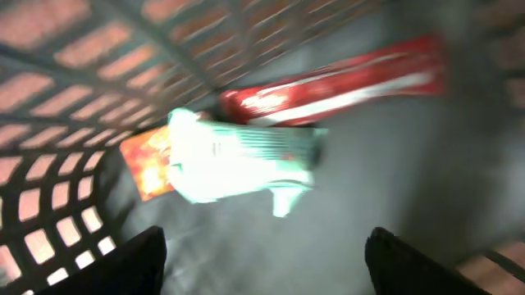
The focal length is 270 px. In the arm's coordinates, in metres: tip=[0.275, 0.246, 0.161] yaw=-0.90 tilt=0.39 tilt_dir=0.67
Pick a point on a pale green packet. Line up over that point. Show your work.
Pale green packet: at (238, 156)
Where the gripper would land: (263, 185)
Error right in the picture ~ -0.017 m
Error up in the picture ~ 0.021 m
Picture right, in the arm's axes = (cos(yaw), sin(yaw)) = (cos(-0.90), sin(-0.90)) = (0.622, -0.783)
Picture up, in the arm's axes = (-sin(yaw), cos(yaw)) = (0.783, 0.622)
Move = error right * picture right + error up * picture up = -0.017 * (0.622, -0.783) + 0.021 * (0.783, 0.622) = (0.006, 0.026) m
Target = tip + move = (0.275, 0.246) + (0.006, 0.026) = (0.281, 0.272) m
Length of the move = sqrt(0.006**2 + 0.026**2) = 0.027 m
Lined up before moving (within 0.02 m)? 0.027 >= 0.02, so no
